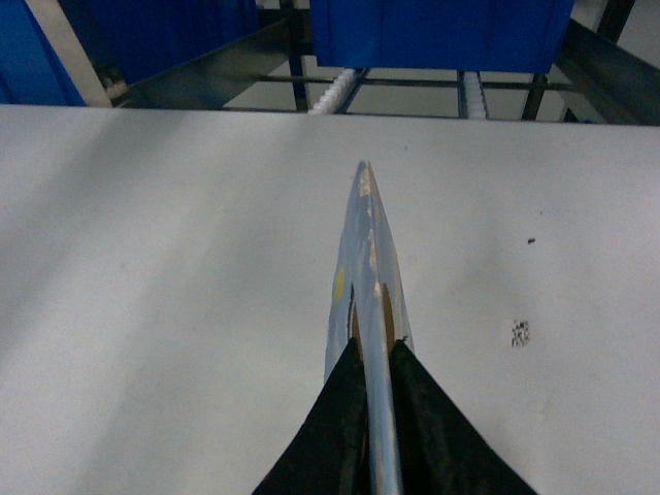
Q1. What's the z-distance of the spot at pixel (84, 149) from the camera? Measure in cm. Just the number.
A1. 41.6

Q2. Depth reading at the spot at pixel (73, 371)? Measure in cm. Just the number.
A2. 24.6

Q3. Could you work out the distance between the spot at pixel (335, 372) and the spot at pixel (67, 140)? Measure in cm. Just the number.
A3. 47.1

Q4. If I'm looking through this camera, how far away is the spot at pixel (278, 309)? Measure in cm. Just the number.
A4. 26.4

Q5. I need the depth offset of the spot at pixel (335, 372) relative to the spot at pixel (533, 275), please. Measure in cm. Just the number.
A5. -18.3

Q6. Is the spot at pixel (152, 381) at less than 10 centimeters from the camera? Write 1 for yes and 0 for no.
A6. 0

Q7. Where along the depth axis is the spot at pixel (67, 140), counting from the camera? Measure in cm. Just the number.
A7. 42.9

